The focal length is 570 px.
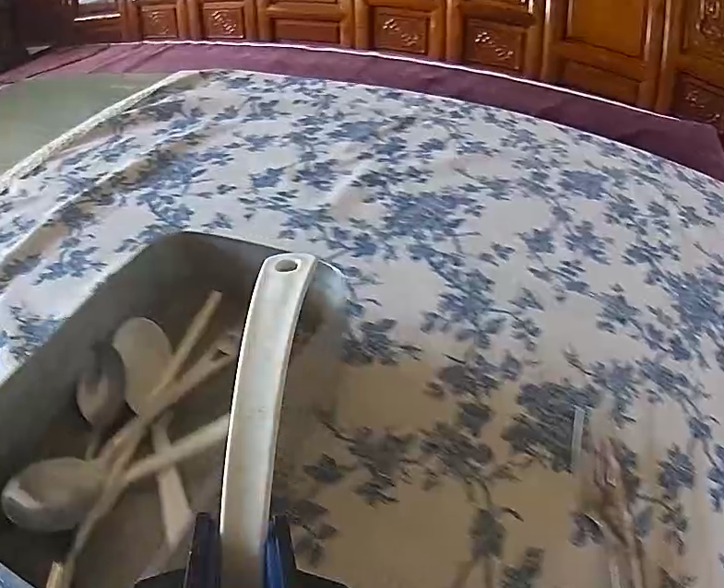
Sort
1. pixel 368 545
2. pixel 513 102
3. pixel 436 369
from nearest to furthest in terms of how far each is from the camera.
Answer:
pixel 368 545
pixel 436 369
pixel 513 102

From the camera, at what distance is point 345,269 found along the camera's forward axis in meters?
0.389

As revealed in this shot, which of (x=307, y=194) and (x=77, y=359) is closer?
(x=77, y=359)

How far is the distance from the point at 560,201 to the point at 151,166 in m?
0.378

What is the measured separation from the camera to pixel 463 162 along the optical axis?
1.750 ft

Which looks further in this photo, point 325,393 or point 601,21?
point 601,21

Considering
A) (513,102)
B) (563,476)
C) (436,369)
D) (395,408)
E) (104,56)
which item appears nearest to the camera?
(563,476)

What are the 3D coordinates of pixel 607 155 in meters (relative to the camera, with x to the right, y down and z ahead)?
(0.280, -0.162, 0.588)

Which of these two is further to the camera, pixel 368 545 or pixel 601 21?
pixel 601 21

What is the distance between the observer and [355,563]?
224 millimetres

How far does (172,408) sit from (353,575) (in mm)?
127

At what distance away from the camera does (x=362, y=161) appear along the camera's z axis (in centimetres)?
52.0

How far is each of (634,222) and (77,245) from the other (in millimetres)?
476

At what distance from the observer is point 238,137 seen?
0.567 m

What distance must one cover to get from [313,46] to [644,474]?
1.306 m

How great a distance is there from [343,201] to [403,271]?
0.335ft

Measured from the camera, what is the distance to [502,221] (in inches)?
17.77

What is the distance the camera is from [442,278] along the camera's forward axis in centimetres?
38.4

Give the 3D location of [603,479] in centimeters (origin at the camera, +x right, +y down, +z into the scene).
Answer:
(12.9, 8.8, 26.5)

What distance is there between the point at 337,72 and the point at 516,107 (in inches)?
14.79

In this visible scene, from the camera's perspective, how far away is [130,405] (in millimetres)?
272

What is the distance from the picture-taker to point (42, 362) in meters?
0.246

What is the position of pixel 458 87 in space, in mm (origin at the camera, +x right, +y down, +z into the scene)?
(207, -416, 1083)
